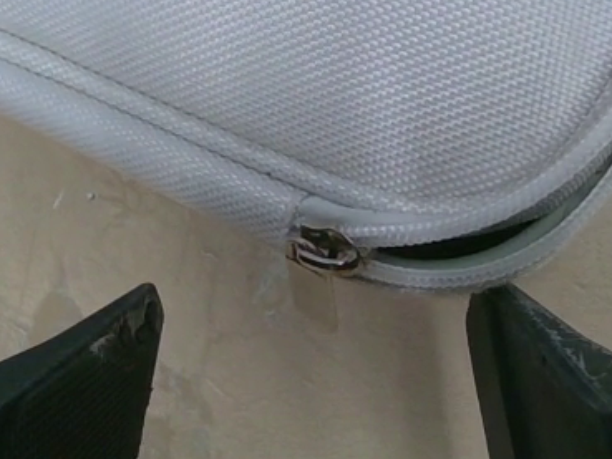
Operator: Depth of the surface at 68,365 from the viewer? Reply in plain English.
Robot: The camera is 10.7 cm from the surface at 68,365.
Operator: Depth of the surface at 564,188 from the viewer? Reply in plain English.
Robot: The camera is 11.5 cm from the surface at 564,188.
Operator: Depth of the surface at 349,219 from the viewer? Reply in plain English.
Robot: The camera is 12.5 cm from the surface at 349,219.
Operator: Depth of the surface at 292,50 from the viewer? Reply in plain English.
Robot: The camera is 12.8 cm from the surface at 292,50.
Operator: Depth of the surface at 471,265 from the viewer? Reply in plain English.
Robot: The camera is 12.6 cm from the surface at 471,265.
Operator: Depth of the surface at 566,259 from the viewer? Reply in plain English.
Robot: The camera is 19.7 cm from the surface at 566,259.
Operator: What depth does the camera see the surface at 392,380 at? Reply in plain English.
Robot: Maybe 21.1 cm.
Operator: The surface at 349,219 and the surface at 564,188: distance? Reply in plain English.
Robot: Around 3.7 cm, point to point.
